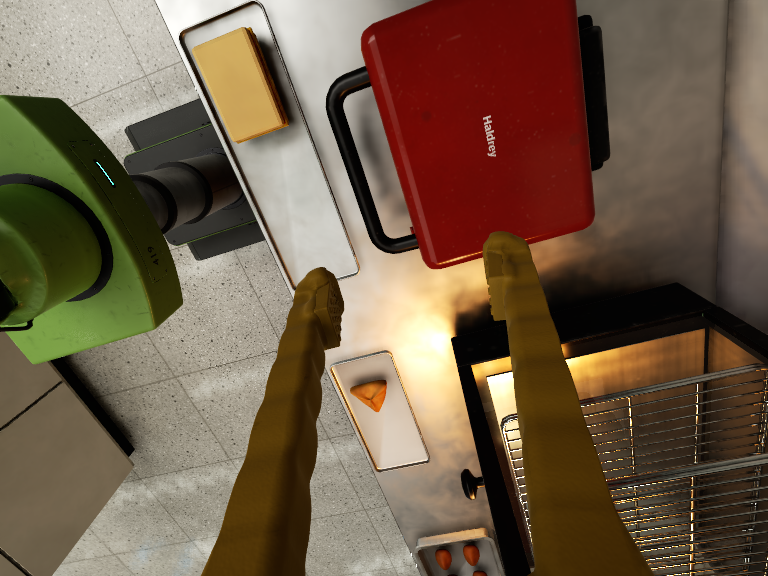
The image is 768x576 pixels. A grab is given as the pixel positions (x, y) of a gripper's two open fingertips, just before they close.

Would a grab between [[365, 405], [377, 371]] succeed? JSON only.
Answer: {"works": true}

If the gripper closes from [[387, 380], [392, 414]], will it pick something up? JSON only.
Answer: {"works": false, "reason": "finger_hits_object"}

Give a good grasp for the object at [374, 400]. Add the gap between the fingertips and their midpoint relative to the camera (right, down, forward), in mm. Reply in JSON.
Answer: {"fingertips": [[348, 390], [391, 385]], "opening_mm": 84, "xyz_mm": [-28, 195, 731]}

